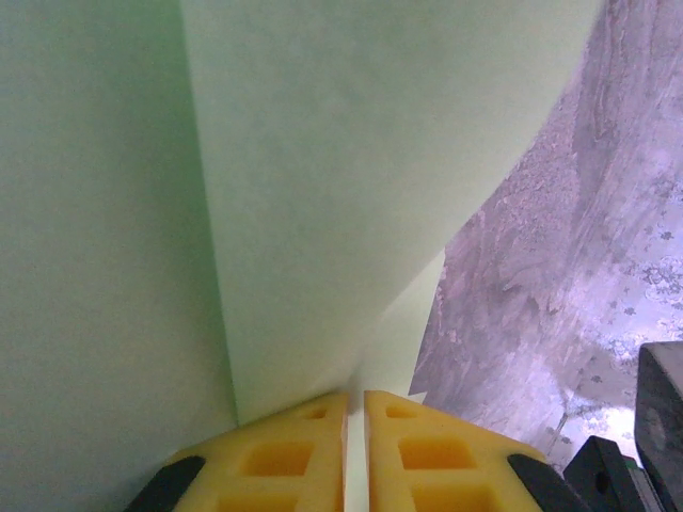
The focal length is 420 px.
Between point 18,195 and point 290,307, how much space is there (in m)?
0.042

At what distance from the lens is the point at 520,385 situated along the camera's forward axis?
255 millimetres

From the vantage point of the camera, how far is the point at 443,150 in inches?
3.48

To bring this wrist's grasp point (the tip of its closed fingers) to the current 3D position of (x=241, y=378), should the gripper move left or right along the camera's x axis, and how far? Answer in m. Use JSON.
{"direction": "left", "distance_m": 0.019}

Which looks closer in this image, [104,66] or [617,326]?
[104,66]

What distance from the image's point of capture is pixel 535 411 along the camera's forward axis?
349 mm

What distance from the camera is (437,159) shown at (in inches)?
3.46

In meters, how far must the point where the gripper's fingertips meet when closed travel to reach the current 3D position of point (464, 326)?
0.061

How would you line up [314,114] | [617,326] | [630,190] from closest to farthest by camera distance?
1. [314,114]
2. [630,190]
3. [617,326]

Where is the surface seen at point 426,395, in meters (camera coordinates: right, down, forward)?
(0.026, 0.046, 0.137)

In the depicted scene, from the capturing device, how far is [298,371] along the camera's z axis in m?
0.080

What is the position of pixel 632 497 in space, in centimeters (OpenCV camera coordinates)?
(8.6, 7.3, 12.5)

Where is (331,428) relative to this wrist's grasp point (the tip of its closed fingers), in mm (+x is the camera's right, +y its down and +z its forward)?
(-4, -6, -21)

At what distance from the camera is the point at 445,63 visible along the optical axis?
7.8cm

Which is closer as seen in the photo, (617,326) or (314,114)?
(314,114)

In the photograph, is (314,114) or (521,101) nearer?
(314,114)

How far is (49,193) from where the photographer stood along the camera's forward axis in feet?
0.129

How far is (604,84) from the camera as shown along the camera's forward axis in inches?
5.93

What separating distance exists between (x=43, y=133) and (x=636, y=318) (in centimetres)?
69.2

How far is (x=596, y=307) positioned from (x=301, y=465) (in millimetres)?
392

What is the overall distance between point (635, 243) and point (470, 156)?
1.383 ft

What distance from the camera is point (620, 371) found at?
0.587 meters

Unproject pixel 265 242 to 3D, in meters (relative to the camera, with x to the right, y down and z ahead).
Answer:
(-0.012, -0.002, 0.062)

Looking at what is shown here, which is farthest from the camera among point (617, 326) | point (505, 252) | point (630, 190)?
point (617, 326)

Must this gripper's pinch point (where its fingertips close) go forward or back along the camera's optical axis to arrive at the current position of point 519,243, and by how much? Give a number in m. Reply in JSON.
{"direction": "forward", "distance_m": 0.055}

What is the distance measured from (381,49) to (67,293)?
5.4 cm

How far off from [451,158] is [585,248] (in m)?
0.189
